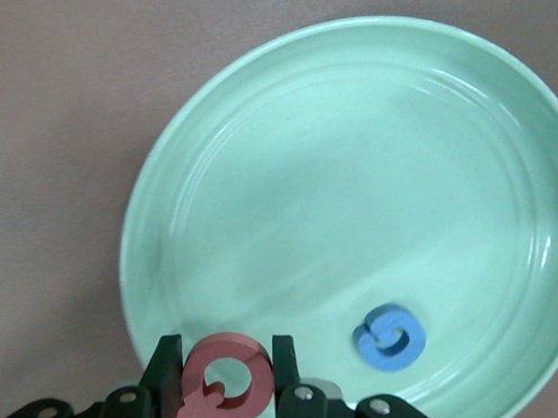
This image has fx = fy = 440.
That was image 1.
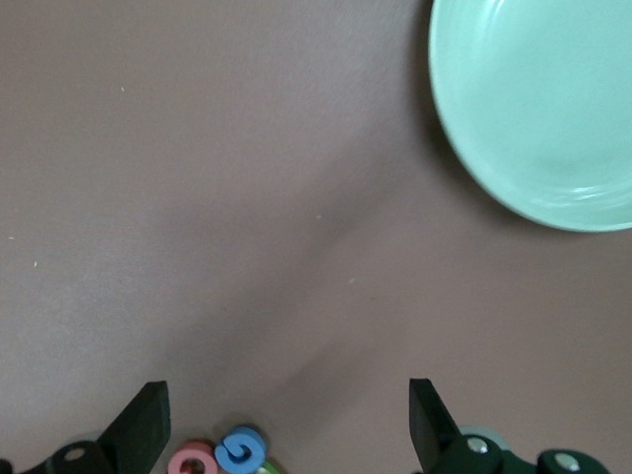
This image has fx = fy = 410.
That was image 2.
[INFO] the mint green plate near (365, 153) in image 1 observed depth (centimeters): 19.1
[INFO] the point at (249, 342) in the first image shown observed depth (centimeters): 14.9
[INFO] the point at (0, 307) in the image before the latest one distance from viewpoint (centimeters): 19.2
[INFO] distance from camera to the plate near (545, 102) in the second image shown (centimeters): 23.2
